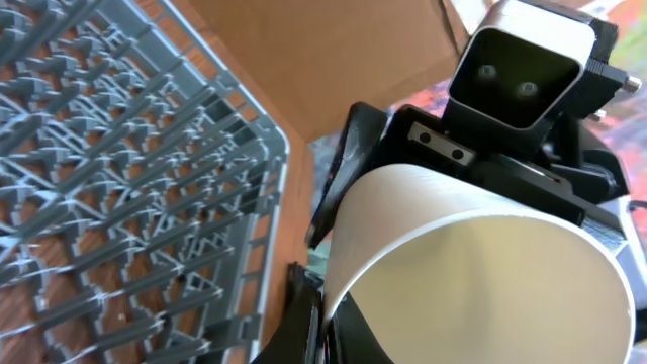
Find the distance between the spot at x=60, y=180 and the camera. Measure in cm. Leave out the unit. 32.6
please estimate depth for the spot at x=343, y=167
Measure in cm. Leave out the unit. 15.0
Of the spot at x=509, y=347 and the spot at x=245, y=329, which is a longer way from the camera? spot at x=245, y=329
